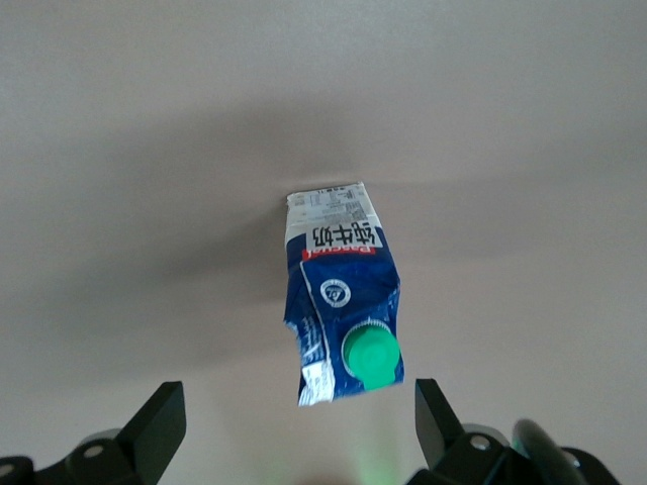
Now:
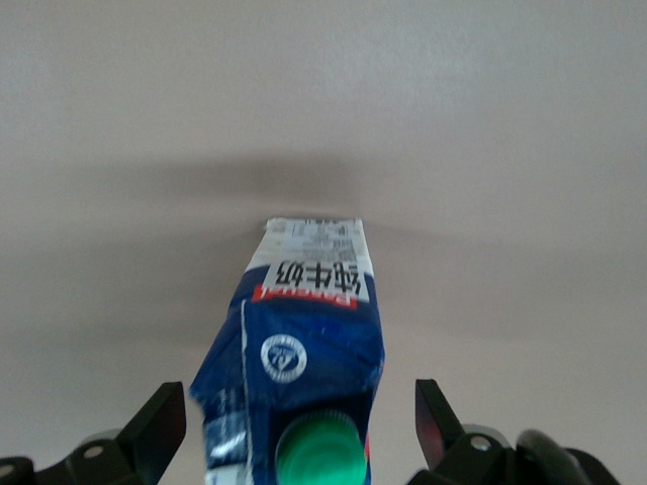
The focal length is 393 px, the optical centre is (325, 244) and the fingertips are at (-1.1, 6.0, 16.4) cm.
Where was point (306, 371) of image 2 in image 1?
[351, 298]
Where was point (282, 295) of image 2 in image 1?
[323, 253]
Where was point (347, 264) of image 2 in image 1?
[361, 222]
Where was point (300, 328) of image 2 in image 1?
[342, 273]
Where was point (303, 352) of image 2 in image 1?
[347, 287]
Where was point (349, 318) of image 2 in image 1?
[372, 261]
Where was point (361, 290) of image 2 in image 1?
[375, 239]
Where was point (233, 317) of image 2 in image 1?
[295, 274]
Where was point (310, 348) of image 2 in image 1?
[351, 284]
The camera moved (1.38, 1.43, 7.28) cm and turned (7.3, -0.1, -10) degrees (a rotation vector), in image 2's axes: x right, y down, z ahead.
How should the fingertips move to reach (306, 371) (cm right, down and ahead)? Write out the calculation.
Same point in image 1: (351, 298)
Lens distortion: small
With the camera's turn undone = (351, 298) rotated by (-7.3, 0.1, 10) degrees = (338, 354)
Disparity in x = 338 - 306 = 32 px
Pixels from centre = 338 - 325 = 13 px
Depth = (focal length · move right - pixels from centre · move ahead) / disparity = (393 · 1.38 - 13 · 7.28) / 32 = (542.34 - 94.64) / 32 = 447.7 / 32 = 14.0 cm
Right of the camera = (x - centre x) · depth / focal length = (306 - 325) · 14.0 / 393 = -0.7 cm
Down from the camera = (y - centre y) · depth / focal length = (371 - 244) · 14.0 / 393 = 4.5 cm
Offset = (right, down, depth) - fingertips = (-0.7, 4.5, 14.0) - (-1.1, 6.0, 16.4) = (0.4, -1.5, -2.4) cm
Between the fingers? maybe
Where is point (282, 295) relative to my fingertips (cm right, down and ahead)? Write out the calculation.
Same point in image 1: (323, 253)
Lens distortion: small
With the camera's turn undone = (323, 253) rotated by (-7.3, 0.1, 10) degrees = (318, 303)
Disparity in x = 318 - 282 = 36 px
Pixels from centre = 318 - 325 = -7 px
Depth = (focal length · move right - pixels from centre · move ahead) / disparity = (393 · 1.38 - (-7) · 7.28) / 36 = (542.34 - (-50.96)) / 36 = 593.3 / 36 = 16.5 cm
Right of the camera = (x - centre x) · depth / focal length = (282 - 325) · 16.5 / 393 = -1.8 cm
Down from the camera = (y - centre y) · depth / focal length = (295 - 244) · 16.5 / 393 = 2.1 cm
Offset = (right, down, depth) - fingertips = (-1.8, 2.1, 16.5) - (-1.1, 6.0, 16.4) = (-0.7, -3.9, 0.1) cm
Between the fingers? no
